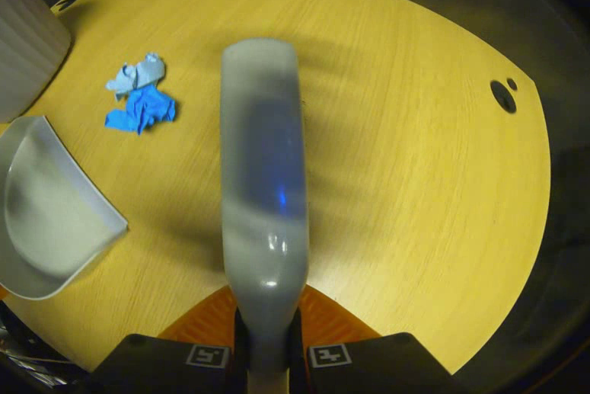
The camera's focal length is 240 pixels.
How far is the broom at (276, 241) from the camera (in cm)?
9.9
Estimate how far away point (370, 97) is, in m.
0.188
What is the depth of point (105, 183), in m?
0.183
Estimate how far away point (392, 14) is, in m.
0.209
